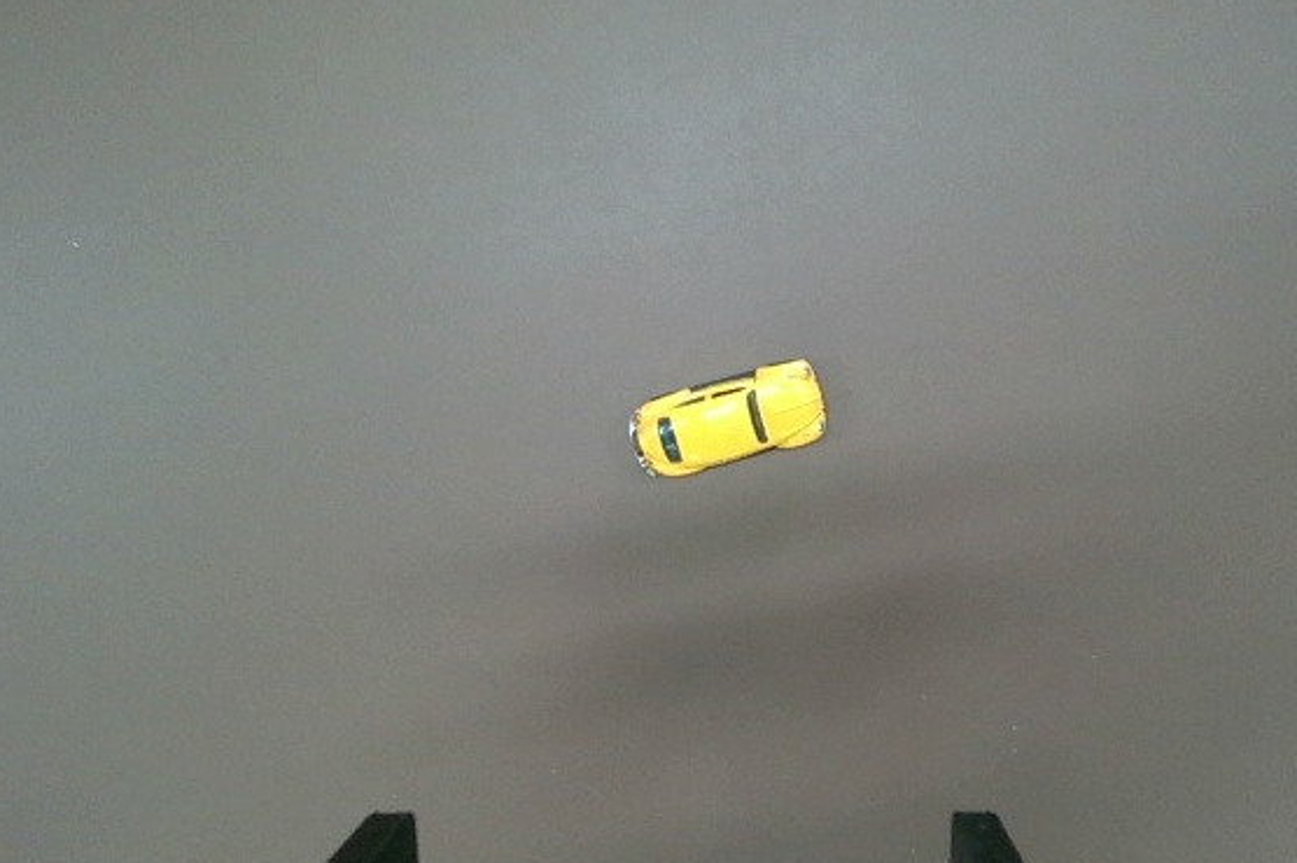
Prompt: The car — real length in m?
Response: 0.108

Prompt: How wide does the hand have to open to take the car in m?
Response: 0.043

